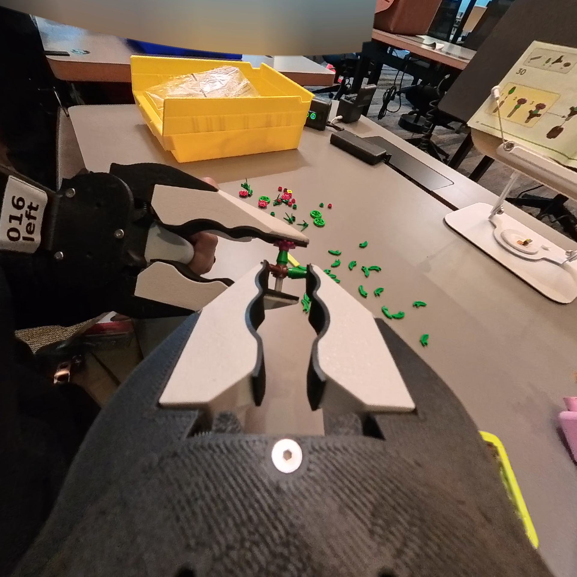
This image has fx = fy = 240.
### Is it the case that pixel (234,202) is closer to the camera than pixel (180,463)? Answer yes or no.
No

### i need the depth for pixel (184,272)
Tell me briefly.
Estimated at 0.149 m.

### checking depth order, pixel (105,261) or pixel (16,155) nearer the camera? Answer in a sentence.
It looks like pixel (105,261) is nearer.

### Give me the range from the camera to pixel (533,535). Tell me briefly.
0.158 m.

### Depth to pixel (3,266), please. Answer in a sentence.
I'd say 0.199 m.

### How far do you reckon pixel (184,272) is from pixel (16,155)? Tell me briefly.
Looks like 1.091 m.

